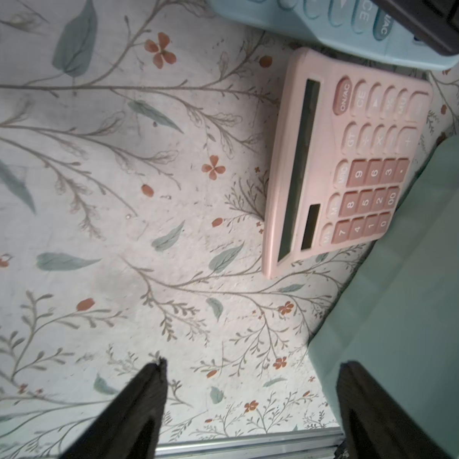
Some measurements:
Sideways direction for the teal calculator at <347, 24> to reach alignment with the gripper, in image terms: left.
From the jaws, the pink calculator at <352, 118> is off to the right as seen in the photo.
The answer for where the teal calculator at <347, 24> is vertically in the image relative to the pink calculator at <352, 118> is up.
